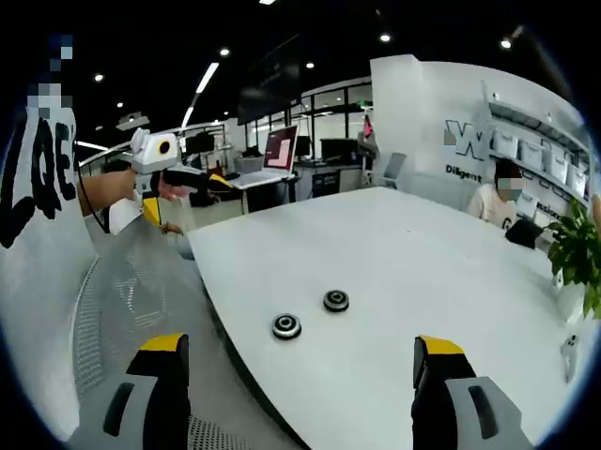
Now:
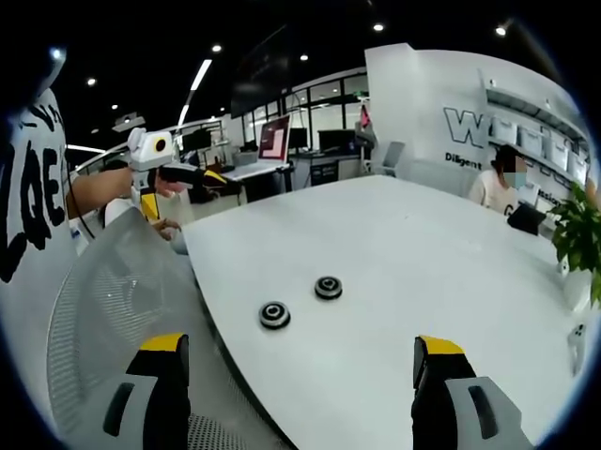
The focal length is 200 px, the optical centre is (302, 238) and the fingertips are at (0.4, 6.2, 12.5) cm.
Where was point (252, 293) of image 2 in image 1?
[260, 303]
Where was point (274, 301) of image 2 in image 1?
[286, 313]
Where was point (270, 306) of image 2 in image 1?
[283, 317]
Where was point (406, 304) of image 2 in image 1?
[408, 315]
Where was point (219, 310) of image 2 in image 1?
[230, 320]
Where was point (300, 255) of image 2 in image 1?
[306, 267]
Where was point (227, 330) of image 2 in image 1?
[240, 340]
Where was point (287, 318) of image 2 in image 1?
[298, 329]
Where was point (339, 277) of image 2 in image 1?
[346, 291]
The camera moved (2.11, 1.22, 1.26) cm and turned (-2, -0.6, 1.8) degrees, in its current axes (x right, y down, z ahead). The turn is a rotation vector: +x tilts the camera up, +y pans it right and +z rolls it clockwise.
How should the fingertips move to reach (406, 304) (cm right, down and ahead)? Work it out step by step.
Match in image 1: (408, 315)
Lens distortion: too large to triangulate
Estimated depth ≈ 25.8 cm
Right of the camera ≈ 15.5 cm
Down from the camera ≈ 9.9 cm
Offset = (right, down, depth) - fingertips = (15.5, 9.9, 25.8) - (0.4, 6.2, 12.5) = (15.1, 3.7, 13.3) cm
Is that point where the fingertips would close? no
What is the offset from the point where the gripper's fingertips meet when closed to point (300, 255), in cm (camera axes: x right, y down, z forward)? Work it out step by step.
Match in image 1: (306, 267)
Lens distortion: small
Without the rotation = (306, 267) rotated by (2, 0.6, -1.8) degrees = (309, 260)
Shift in x = 309 - 300 = 9 px, too small to triangulate
Estimated depth ≈ 39.3 cm
Right of the camera ≈ -0.5 cm
Down from the camera ≈ 3.5 cm
Offset = (right, down, depth) - fingertips = (-0.5, 3.5, 39.3) - (0.4, 6.2, 12.5) = (-0.9, -2.7, 26.8) cm
Is that point where the fingertips would close? no
